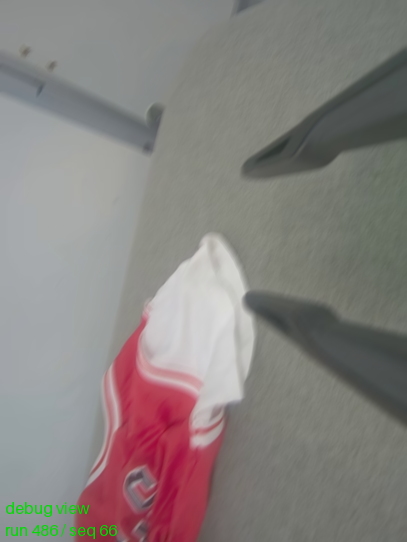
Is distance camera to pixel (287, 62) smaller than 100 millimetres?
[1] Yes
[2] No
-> [2]
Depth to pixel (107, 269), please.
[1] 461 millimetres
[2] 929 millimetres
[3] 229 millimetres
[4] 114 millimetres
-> [1]
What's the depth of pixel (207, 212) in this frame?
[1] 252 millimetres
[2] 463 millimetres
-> [1]
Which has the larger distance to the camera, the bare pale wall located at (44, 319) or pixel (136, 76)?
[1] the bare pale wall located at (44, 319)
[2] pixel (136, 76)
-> [2]
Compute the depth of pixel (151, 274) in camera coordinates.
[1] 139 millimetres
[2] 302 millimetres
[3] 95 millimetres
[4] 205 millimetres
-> [2]
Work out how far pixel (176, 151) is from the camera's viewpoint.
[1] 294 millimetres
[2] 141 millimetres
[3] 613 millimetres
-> [1]
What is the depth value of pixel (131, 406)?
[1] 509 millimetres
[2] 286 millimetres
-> [2]
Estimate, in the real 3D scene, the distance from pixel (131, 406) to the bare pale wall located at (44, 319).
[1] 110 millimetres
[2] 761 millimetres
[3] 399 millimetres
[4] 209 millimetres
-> [4]
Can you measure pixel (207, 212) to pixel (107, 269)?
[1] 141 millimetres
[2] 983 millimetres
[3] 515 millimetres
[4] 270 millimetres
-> [4]
